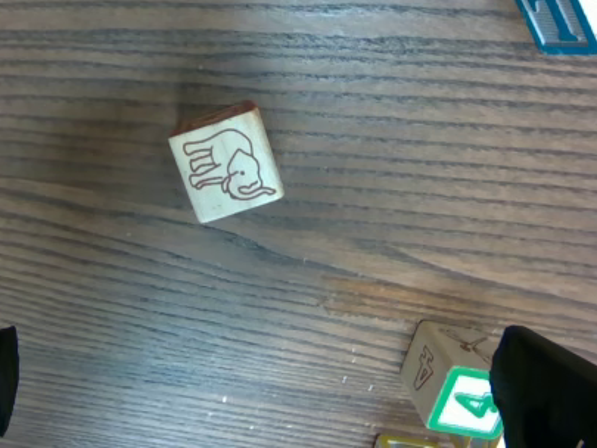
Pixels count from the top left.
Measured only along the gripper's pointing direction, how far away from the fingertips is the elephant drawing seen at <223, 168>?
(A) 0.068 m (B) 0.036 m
(A)
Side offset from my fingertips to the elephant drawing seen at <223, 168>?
0.003 m left.
